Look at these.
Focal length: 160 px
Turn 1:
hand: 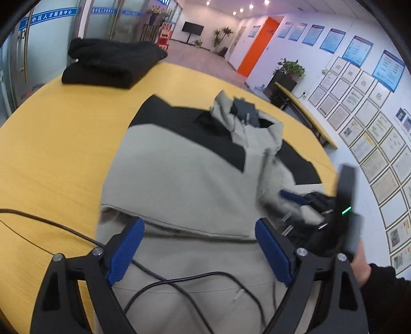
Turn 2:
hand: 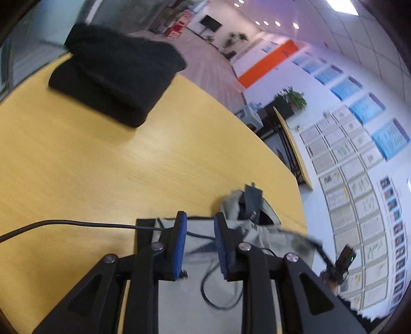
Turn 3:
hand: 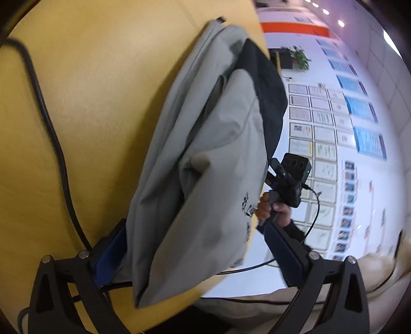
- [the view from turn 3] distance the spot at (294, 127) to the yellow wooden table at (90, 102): 1.948m
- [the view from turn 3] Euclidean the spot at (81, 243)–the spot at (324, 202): 1.725m
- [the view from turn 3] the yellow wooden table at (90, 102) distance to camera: 0.072m
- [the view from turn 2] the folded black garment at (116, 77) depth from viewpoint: 0.264m
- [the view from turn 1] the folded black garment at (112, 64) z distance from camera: 0.325m
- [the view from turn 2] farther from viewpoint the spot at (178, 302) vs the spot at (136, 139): the spot at (136, 139)
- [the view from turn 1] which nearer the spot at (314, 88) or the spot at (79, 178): the spot at (79, 178)
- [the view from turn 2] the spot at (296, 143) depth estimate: 2.055m
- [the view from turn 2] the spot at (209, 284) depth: 0.265m
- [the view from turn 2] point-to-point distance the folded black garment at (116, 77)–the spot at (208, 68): 3.830m
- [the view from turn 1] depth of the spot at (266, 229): 0.093m
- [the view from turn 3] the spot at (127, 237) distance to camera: 0.091m
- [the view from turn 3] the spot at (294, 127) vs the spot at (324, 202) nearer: the spot at (324, 202)
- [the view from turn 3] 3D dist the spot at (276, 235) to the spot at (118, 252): 0.103m
